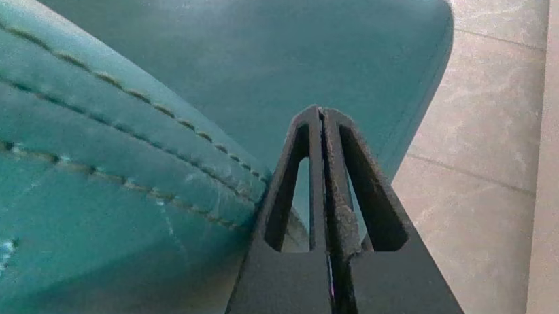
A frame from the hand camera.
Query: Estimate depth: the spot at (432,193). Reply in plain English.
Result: Looks like 0.992 metres.
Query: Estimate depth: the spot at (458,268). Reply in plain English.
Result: Looks like 0.881 metres.
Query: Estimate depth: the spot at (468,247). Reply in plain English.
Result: Looks like 0.904 metres.
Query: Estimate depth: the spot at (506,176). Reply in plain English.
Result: Looks like 0.988 metres.
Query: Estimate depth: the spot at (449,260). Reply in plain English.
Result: Looks like 0.891 metres.
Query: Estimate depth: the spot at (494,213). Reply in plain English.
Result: Looks like 0.945 metres.
